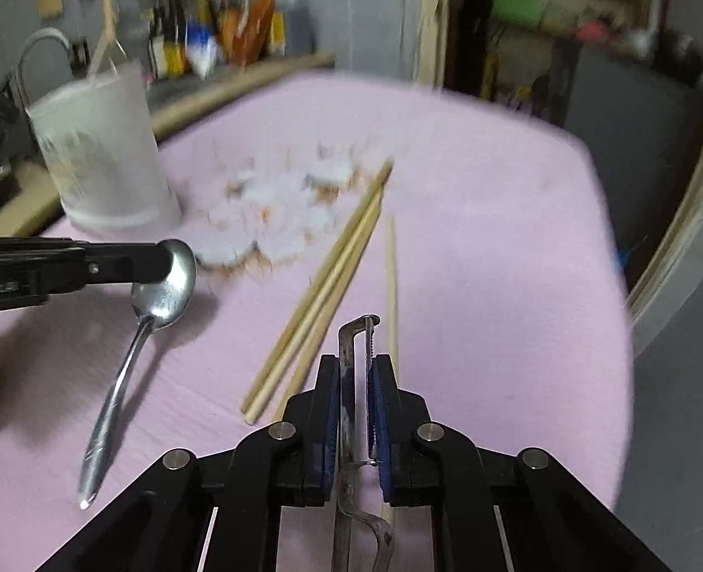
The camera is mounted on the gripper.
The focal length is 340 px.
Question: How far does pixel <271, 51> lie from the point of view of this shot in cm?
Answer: 65.0 centimeters.

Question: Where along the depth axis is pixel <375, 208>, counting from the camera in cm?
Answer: 24.4 centimeters.

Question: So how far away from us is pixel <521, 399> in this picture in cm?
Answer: 13.9 centimeters.

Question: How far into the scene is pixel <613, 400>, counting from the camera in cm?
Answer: 13.1 centimeters.

